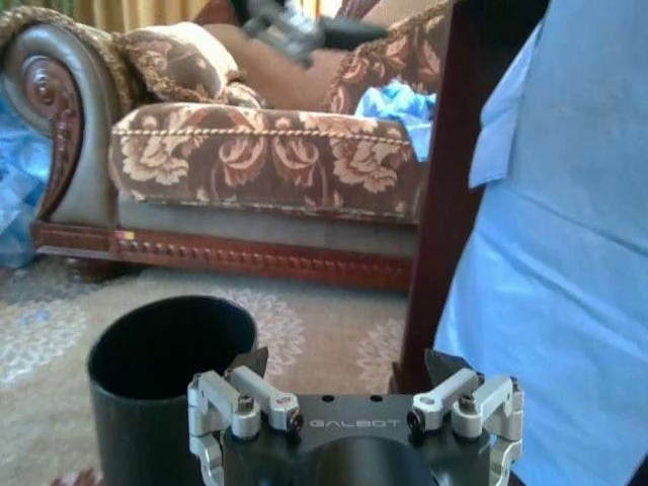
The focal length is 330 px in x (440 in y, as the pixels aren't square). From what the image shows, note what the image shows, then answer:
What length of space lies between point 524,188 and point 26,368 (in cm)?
104.7

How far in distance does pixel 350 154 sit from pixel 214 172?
15.51 inches

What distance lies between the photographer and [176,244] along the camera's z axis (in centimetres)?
105.6

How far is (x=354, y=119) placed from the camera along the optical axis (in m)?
1.001

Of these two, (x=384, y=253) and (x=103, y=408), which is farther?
(x=384, y=253)

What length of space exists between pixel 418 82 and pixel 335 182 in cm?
81.8

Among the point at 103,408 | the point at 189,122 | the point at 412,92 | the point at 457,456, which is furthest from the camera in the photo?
the point at 412,92

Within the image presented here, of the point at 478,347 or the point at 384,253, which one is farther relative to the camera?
the point at 384,253

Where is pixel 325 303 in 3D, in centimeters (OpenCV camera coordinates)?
(-0.6, 14.1, 114.6)

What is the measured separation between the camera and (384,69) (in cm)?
150.6

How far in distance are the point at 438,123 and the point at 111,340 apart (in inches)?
24.43

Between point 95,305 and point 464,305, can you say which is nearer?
point 464,305

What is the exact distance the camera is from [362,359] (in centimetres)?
93.1

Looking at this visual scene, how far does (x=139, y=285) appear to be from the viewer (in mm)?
1128

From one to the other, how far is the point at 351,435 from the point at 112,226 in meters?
1.162

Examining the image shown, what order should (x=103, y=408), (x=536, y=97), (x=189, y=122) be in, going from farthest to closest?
(x=189, y=122)
(x=103, y=408)
(x=536, y=97)

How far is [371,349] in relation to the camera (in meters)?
0.968

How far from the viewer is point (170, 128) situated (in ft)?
3.054

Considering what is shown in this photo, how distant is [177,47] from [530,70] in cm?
108.2

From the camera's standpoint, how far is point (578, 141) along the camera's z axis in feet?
0.897

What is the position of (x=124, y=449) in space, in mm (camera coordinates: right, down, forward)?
(-255, 188, 409)

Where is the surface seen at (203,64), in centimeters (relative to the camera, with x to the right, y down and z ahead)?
(-42.2, -47.2, 111.4)

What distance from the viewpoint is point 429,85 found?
4.997 ft
